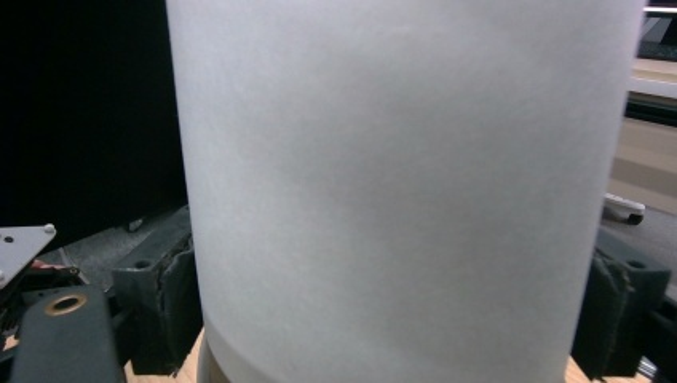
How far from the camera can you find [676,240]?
1.450 metres

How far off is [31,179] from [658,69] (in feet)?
6.602

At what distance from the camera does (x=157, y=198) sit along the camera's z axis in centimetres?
137.4

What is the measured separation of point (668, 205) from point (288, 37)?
4.886 feet

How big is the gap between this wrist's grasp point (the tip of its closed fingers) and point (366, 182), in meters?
0.067

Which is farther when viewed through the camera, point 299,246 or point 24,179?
point 24,179

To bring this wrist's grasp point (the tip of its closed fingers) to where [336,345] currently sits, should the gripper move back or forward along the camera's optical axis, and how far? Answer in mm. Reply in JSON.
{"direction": "back", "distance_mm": 58}

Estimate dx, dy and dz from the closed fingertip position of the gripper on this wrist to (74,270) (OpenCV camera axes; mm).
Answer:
(-231, 58, 177)

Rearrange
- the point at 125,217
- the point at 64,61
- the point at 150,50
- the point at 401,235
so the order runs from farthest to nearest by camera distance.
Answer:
the point at 125,217
the point at 150,50
the point at 64,61
the point at 401,235

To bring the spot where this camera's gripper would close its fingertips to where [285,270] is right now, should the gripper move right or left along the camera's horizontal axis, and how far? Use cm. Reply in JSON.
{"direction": "left", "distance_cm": 1.7}

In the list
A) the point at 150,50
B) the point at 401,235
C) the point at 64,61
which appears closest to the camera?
the point at 401,235

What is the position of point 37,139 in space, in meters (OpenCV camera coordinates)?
(-0.899, -0.159, 1.031)

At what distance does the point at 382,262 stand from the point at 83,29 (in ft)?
4.171

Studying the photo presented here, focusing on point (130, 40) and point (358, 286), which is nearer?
point (358, 286)

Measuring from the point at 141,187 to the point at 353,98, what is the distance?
57.90 inches

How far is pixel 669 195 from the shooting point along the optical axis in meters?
1.080

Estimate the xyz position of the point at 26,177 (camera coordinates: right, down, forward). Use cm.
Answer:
(-95.1, -4.4, 105.3)

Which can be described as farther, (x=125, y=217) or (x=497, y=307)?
(x=125, y=217)

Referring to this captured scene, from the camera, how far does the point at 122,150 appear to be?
3.957ft

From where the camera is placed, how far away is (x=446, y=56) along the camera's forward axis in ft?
0.133

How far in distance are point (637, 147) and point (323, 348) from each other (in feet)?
4.640

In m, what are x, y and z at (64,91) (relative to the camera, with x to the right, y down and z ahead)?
(-0.808, -0.299, 1.019)

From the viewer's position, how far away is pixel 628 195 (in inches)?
45.40

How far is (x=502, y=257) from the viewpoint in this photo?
4.9 cm

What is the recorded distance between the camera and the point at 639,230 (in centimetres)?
149.9

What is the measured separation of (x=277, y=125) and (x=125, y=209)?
4.905 feet

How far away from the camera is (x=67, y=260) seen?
50.73 inches
